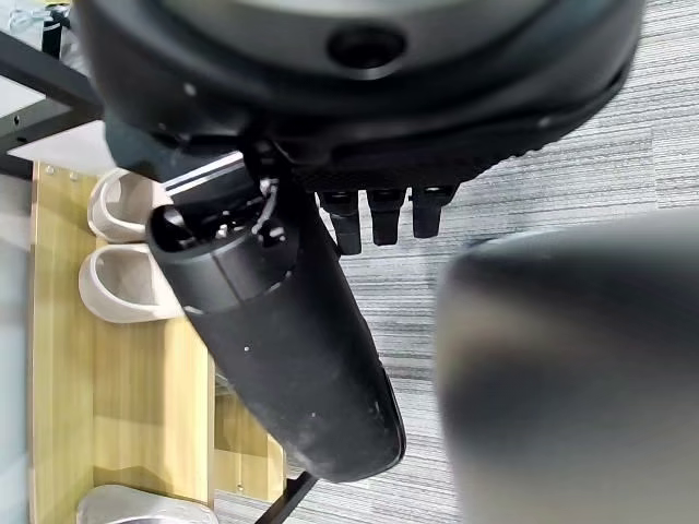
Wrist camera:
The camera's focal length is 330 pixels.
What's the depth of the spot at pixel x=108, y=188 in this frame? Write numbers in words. Forty centimetres
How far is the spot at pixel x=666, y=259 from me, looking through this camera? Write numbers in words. Eleven centimetres
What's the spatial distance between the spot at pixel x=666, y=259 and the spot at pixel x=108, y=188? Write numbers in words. Fifty centimetres
